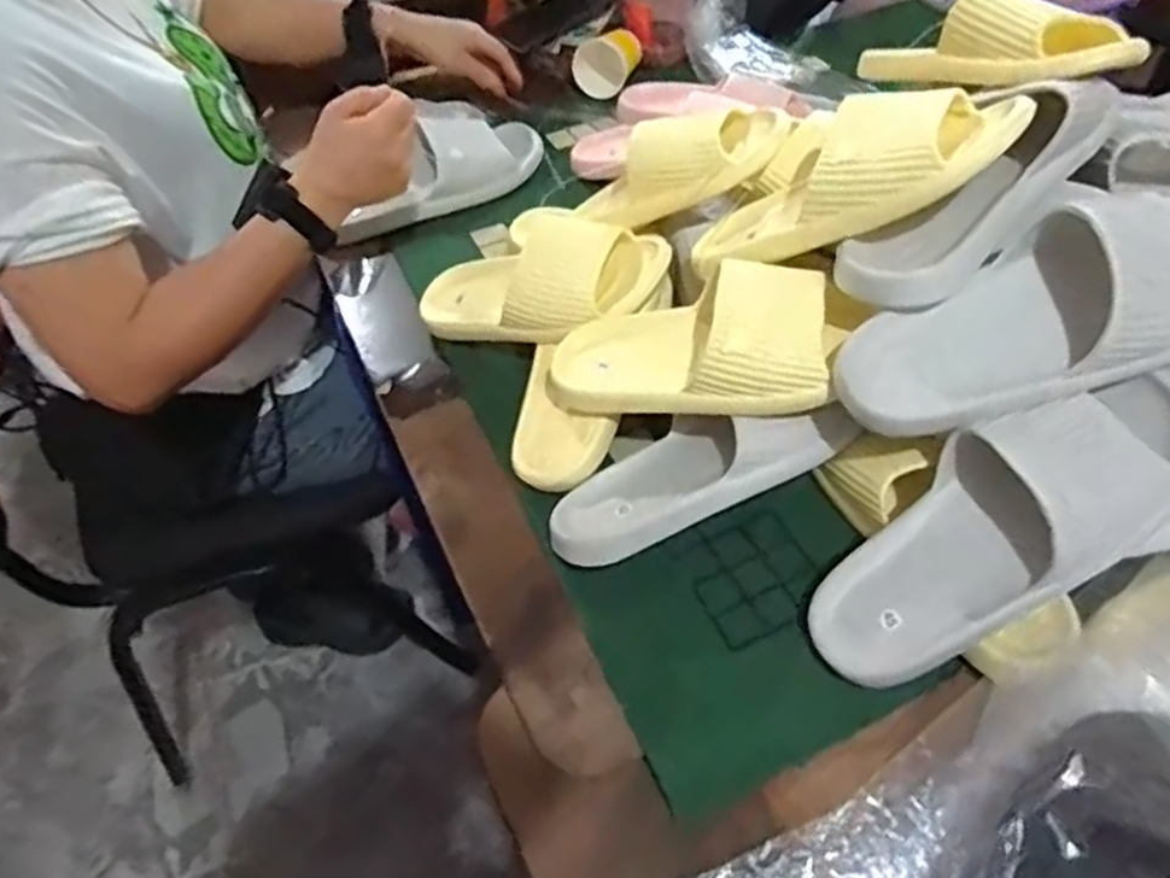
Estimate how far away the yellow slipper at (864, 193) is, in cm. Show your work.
Opposite edges: (696, 244), (1037, 106)
Actual size across the line of sight ≈ 26.5 cm
Apparent size = √((1037 - 696)² + (244 - 106)²) = 368 px
Focal length ≈ 830 px
Distance = focal length × actual size / apparent size = 830 × 26.5 / 368 = 59.8 cm
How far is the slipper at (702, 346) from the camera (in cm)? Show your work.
Opposite edges: (560, 341), (839, 345)
Actual size across the line of sight ≈ 21.2 cm
Apparent size = √((839 - 560)² + (345 - 341)²) = 279 px
Distance = focal length × actual size / apparent size = 830 × 21.2 / 279 = 63.1 cm
